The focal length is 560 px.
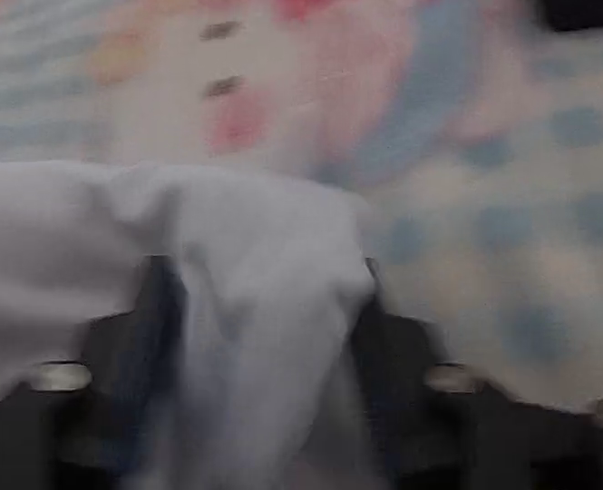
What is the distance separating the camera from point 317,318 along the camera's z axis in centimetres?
10.7

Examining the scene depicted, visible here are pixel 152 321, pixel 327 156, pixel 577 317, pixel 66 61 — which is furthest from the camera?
pixel 66 61

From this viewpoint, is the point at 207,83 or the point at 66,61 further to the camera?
the point at 66,61

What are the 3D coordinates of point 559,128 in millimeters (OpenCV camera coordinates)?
(74, -30, 144)

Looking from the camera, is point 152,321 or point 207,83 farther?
point 207,83

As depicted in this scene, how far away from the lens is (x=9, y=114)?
28.2 cm

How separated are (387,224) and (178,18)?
166mm

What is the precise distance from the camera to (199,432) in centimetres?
11.6

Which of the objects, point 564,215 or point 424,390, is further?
point 564,215

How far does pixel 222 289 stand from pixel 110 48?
203 mm

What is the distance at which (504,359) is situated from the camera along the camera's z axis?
12.8cm

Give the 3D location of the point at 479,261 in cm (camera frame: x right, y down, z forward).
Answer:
(4.6, 0.5, 13.9)

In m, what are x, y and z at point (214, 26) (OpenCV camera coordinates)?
(-0.039, -0.099, 0.239)

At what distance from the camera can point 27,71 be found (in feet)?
0.965

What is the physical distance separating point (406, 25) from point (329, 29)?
0.034 meters

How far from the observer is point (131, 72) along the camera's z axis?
24.9 cm

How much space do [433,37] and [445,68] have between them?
0.017 m

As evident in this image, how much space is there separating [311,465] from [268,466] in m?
0.027

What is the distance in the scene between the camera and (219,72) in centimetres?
22.5

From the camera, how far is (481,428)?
7.5 cm

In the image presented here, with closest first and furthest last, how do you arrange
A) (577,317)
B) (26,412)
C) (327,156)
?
1. (26,412)
2. (577,317)
3. (327,156)

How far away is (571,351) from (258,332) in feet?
0.243

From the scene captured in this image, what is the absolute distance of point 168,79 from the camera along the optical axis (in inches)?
9.32
